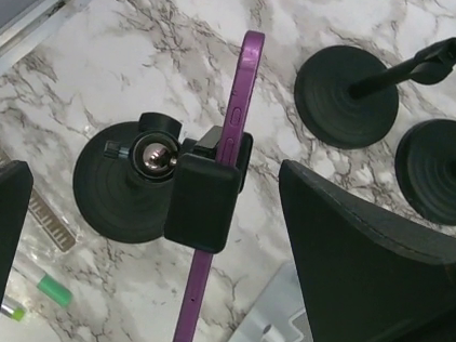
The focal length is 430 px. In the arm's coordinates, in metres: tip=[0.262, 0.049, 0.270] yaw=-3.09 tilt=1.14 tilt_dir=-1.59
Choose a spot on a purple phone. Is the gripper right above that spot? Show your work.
Purple phone: at (253, 41)
Where the gripper would land: (127, 207)
Error right in the picture: about 0.037 m
Error up in the picture: about 0.049 m
Picture right, in the arm's axes = (cos(yaw), sin(yaw)) = (cos(-3.09), sin(-3.09)) = (-0.999, -0.052)
Picture up, in the arm's axes = (-sin(yaw), cos(yaw)) = (0.052, -0.999)
Move = error right * picture right + error up * picture up = 0.037 * (-0.999, -0.052) + 0.049 * (0.052, -0.999) = (-0.034, -0.051) m
New position = tip + move = (0.262, 0.049) + (-0.034, -0.051) = (0.228, -0.002) m
Length of the move = sqrt((-0.034)^2 + (-0.051)^2) = 0.061 m
Lined up (within 0.02 m)? 0.061 >= 0.02, so no
